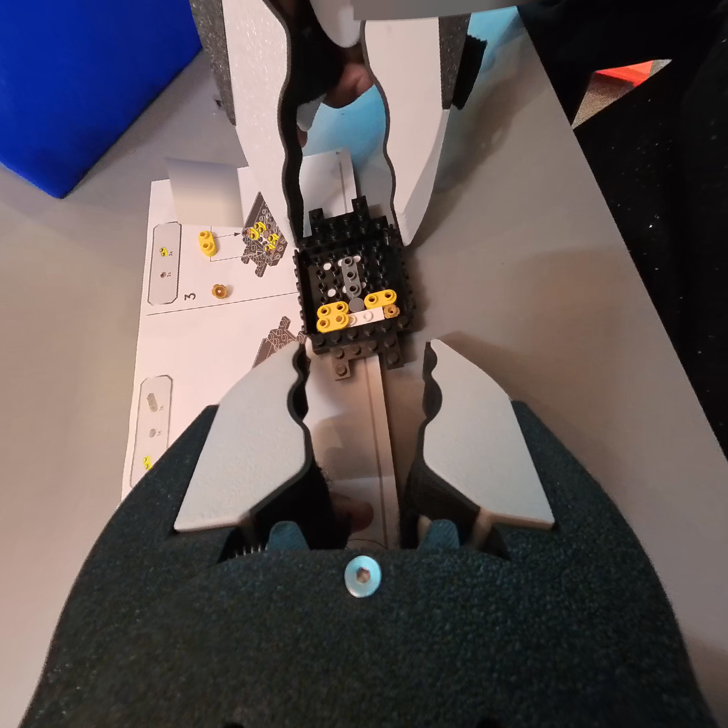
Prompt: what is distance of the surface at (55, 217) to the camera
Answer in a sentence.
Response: The distance between the lens and the surface at (55, 217) is 0.200 m.

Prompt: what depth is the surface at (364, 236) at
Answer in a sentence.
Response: The distance from the camera to the surface at (364, 236) is 0.159 m.

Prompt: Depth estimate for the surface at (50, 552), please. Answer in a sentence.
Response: The distance from the camera to the surface at (50, 552) is 0.141 m.

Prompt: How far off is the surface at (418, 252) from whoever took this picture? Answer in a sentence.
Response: The z-distance from the camera to the surface at (418, 252) is 0.168 m.

